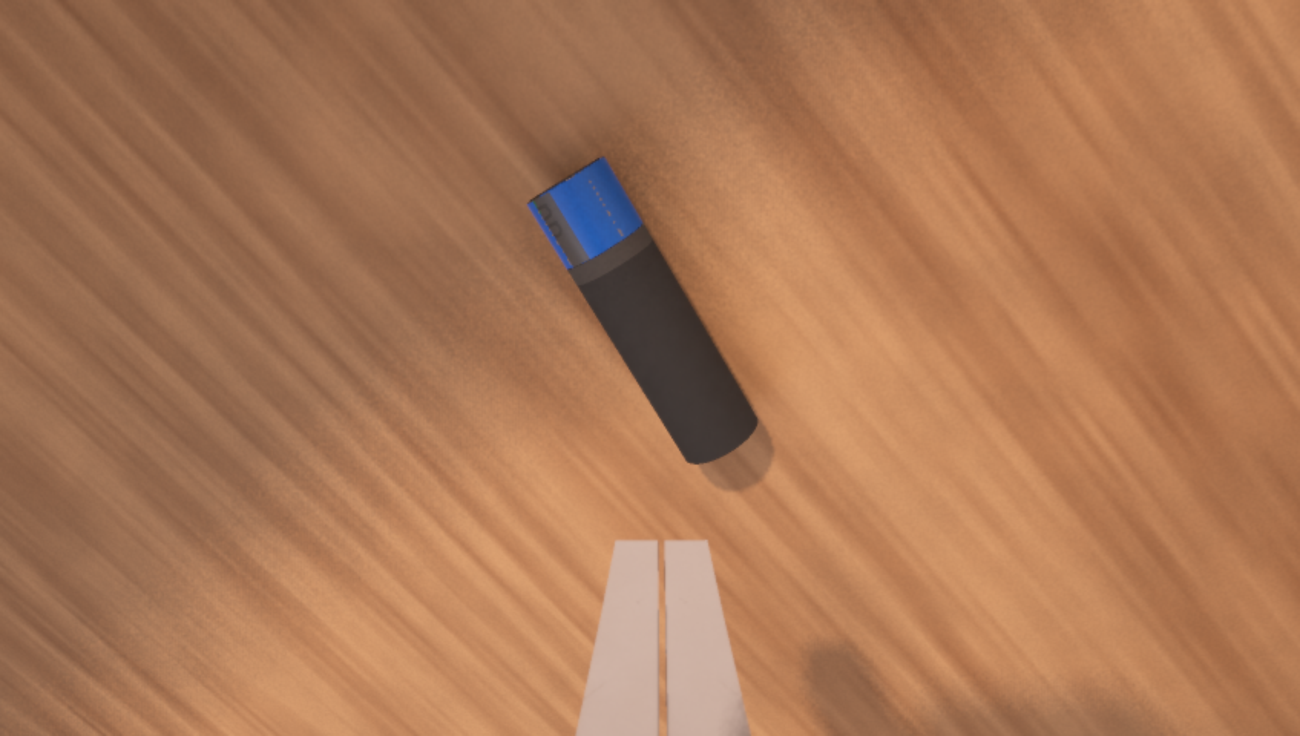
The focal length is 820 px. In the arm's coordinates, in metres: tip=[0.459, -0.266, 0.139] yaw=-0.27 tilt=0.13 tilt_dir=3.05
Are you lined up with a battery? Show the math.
Battery: at (644, 312)
Going straight down, the gripper lands at: (701, 376)
Error right in the picture ≈ -0.011 m
Error up in the picture ≈ 0.014 m
Picture right, in the arm's axes = (cos(yaw), sin(yaw)) = (cos(-0.27), sin(-0.27)) = (0.964, -0.267)
Picture up, in the arm's axes = (-sin(yaw), cos(yaw)) = (0.267, 0.964)
Move = error right × picture right + error up × picture up = -0.011 × (0.964, -0.267) + 0.014 × (0.267, 0.964) = (-0.007, 0.016) m
Target = tip + move = (0.459, -0.266) + (-0.007, 0.016) = (0.452, -0.250) m
Distance to move = √((-0.007)² + 0.016²) = 0.017 m
Lined up (within 0.02 m)? 0.017 < 0.02, so yes
